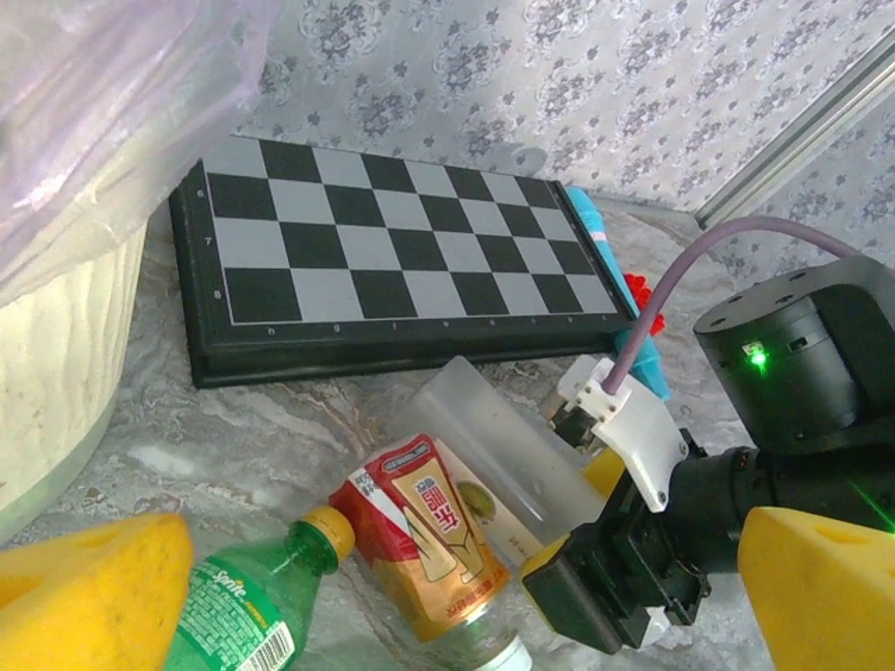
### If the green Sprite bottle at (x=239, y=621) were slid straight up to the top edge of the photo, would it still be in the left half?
Yes

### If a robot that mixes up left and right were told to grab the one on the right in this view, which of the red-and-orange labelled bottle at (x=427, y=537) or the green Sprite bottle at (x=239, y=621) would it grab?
The green Sprite bottle

